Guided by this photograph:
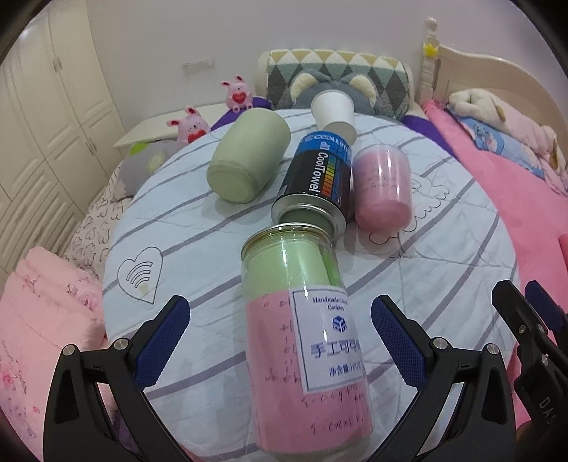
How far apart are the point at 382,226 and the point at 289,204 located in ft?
0.290

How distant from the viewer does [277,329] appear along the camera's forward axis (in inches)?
3.87

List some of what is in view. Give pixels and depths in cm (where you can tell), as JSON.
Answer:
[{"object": "round striped table", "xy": [185, 242], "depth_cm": 21.2}, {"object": "white paper cup", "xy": [334, 110], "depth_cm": 26.9}, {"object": "black CoolTowel can", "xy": [316, 181], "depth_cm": 16.4}, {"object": "pink cup", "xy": [382, 188], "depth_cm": 16.7}, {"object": "clear jar", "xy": [305, 331]}, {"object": "green cup", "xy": [247, 160], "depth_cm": 20.4}]

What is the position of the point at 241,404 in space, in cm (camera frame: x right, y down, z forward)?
(-2.7, 12.1, 11.8)

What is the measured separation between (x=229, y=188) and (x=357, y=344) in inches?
7.34

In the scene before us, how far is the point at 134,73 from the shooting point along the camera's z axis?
0.997 meters

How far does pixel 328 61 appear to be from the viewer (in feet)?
2.423

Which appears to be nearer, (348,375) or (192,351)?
(348,375)

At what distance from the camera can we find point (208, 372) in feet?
0.440

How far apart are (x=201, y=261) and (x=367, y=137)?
30.6 cm

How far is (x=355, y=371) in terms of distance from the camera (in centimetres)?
8.5

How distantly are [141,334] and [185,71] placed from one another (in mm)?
1519

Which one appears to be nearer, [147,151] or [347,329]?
[347,329]

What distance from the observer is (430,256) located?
17.5 cm

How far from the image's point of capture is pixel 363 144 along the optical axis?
0.984 feet

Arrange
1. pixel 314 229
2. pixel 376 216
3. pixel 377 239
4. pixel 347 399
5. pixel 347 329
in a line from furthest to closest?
pixel 377 239
pixel 376 216
pixel 314 229
pixel 347 329
pixel 347 399

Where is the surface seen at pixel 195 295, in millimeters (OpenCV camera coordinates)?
(-72, 53, 175)

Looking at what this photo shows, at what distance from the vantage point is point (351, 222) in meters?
0.211
